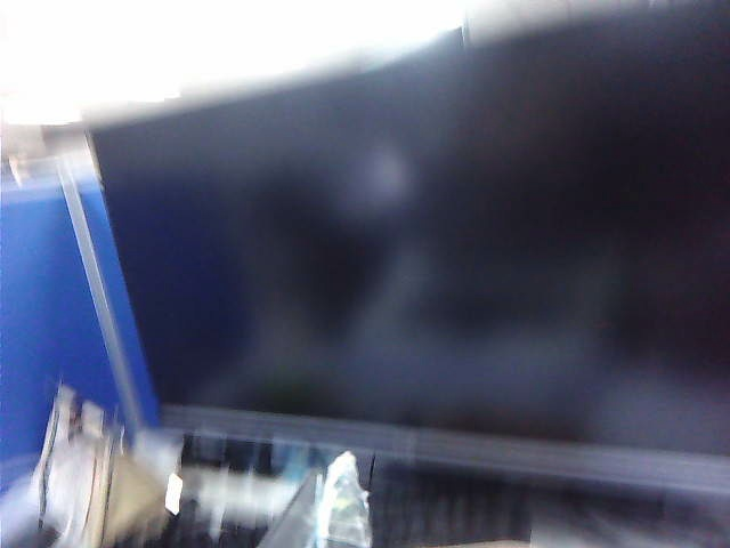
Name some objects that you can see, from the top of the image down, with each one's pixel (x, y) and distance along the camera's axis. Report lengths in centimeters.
- black computer monitor: [528, 235], 38.8 cm
- blue partition panel: [50, 335], 73.3 cm
- black keyboard: [412, 505], 52.5 cm

